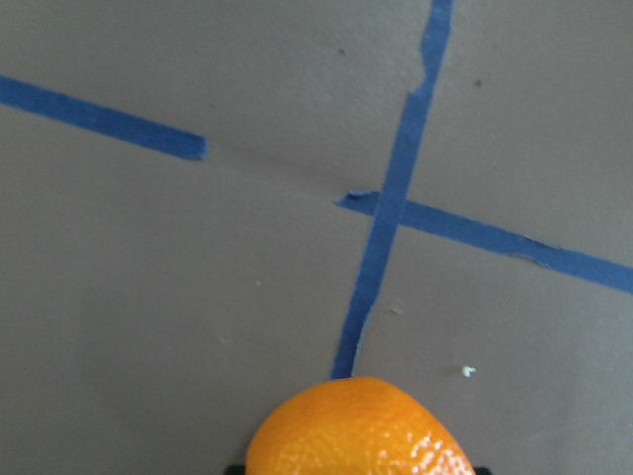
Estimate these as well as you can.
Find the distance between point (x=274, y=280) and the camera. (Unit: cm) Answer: 18 centimetres
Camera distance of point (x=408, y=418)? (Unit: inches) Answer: 6 inches
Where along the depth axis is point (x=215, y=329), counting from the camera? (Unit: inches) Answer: 7 inches
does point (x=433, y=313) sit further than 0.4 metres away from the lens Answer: No
